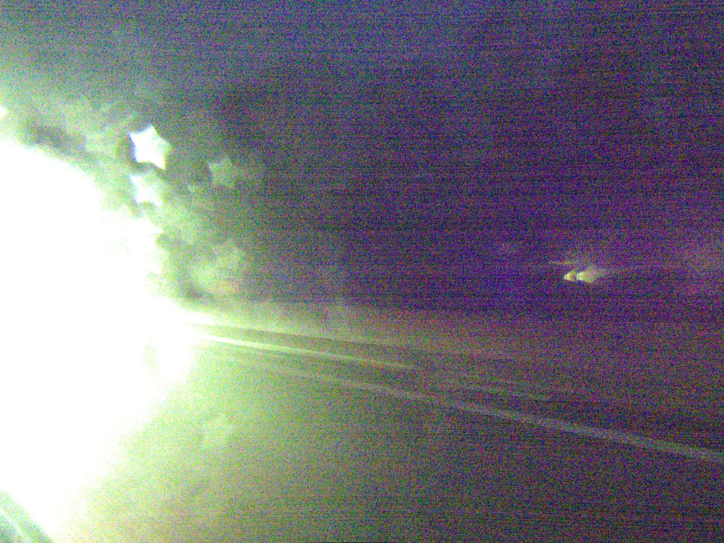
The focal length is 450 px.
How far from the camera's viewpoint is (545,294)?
689 centimetres

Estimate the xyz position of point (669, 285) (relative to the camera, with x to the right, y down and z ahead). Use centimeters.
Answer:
(429, 19, 635)

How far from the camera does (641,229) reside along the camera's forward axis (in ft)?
135

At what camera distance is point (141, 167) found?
189 centimetres

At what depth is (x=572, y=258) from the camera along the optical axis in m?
26.8

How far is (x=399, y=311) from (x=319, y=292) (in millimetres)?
3263

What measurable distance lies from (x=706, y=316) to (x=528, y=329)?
1876 millimetres

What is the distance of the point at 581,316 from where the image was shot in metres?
5.52

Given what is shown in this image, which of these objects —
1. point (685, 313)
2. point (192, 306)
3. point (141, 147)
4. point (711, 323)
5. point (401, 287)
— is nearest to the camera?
point (141, 147)

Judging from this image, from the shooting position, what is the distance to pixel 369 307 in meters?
7.74

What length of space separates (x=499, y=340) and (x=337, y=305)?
314cm

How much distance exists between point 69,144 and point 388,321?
6.16 meters

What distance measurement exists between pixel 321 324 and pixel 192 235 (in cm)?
478

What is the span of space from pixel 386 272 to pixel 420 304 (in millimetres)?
2814

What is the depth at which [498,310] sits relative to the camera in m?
6.45

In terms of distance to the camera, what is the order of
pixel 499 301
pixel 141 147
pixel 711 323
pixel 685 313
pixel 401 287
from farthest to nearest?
pixel 401 287 > pixel 499 301 > pixel 685 313 > pixel 711 323 > pixel 141 147

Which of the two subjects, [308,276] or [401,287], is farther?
[308,276]

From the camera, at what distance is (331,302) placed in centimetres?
913

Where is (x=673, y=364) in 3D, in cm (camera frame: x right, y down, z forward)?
(334, 97, 489)

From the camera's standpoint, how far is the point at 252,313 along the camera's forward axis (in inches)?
387

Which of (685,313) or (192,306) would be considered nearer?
(685,313)

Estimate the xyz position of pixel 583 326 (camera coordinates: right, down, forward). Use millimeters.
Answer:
(2663, 642, 5460)

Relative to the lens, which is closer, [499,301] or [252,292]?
[499,301]
